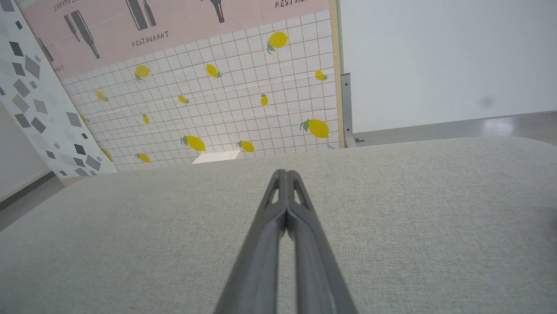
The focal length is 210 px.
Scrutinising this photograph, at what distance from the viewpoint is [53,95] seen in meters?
1.000

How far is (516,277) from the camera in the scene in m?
0.161

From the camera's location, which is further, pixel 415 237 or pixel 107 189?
pixel 107 189

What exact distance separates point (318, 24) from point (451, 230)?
0.714 m

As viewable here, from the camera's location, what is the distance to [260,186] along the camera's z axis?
0.335 metres

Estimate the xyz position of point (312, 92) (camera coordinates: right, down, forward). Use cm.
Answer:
(12.9, -24.0, 81.5)

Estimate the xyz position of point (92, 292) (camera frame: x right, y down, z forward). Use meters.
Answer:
(-0.203, 0.150, 0.224)

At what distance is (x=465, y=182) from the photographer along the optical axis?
263mm

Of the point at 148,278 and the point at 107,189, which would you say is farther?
the point at 107,189

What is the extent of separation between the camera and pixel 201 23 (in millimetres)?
757

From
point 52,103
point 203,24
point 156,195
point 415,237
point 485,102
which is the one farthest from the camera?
point 52,103

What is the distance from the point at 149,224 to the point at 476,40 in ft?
3.880

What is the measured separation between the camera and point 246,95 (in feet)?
2.839

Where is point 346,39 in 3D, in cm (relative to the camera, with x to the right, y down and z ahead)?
(27.4, -46.9, 86.2)

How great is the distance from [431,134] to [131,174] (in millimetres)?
1156

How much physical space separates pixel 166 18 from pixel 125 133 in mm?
601

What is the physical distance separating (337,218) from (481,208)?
0.152 meters

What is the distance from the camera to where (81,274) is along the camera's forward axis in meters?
0.249

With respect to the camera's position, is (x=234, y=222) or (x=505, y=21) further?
(x=505, y=21)

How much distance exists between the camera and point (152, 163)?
113.2 cm

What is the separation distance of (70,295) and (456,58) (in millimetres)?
1237

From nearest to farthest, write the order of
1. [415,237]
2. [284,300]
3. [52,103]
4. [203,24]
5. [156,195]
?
[284,300] < [415,237] < [156,195] < [203,24] < [52,103]

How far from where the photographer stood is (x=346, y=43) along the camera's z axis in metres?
0.870
